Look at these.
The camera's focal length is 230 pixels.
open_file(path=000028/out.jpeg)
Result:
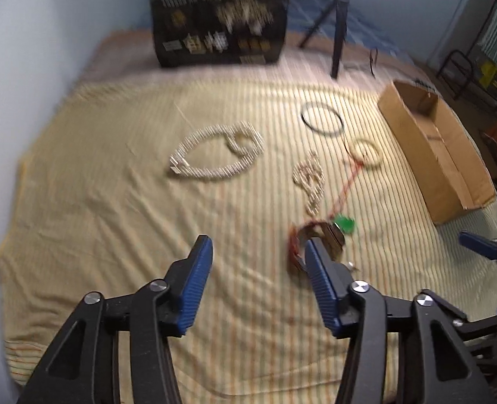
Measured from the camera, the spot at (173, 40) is 30.6 centimeters away.
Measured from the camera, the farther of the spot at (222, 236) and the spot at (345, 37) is the spot at (345, 37).
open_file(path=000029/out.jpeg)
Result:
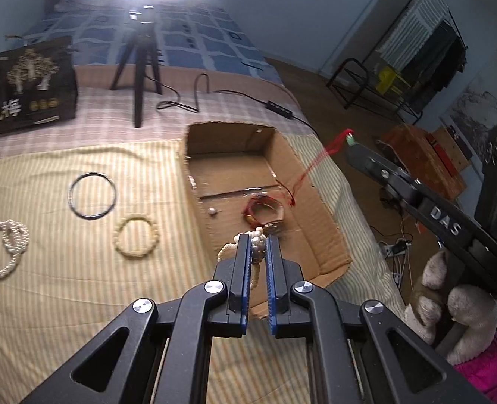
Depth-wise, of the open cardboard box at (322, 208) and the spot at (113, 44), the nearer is the open cardboard box at (322, 208).
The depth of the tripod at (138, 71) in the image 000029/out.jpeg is 29.5 centimeters.
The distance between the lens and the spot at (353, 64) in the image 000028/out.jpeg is 43.6 centimeters.
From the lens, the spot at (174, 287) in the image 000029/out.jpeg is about 24.6 centimeters away.
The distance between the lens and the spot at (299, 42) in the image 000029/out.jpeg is 157.4 centimeters.
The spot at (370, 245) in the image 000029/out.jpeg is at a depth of 41.3 centimeters.
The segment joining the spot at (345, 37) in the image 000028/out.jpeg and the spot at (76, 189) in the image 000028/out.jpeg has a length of 81.0 centimeters.
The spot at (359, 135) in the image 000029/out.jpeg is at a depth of 150.2 centimeters.
